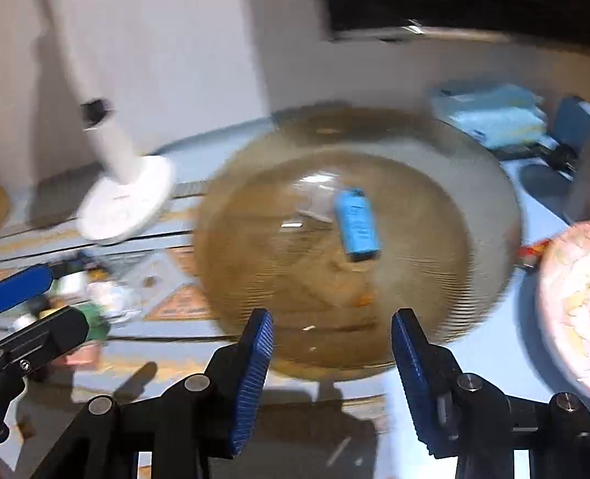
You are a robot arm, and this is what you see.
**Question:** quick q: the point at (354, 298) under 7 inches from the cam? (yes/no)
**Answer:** No.

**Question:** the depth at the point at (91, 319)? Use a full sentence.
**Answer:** From the viewpoint of this photo, the point at (91, 319) is 11.2 inches away.

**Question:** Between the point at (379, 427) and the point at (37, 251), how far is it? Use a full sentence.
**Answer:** The distance separating the point at (37, 251) and the point at (379, 427) is roughly 20.6 inches.

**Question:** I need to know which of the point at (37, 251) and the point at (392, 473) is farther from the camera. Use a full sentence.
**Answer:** Ranking the point at (37, 251) and the point at (392, 473) by depth, the farther comes out as the point at (37, 251).

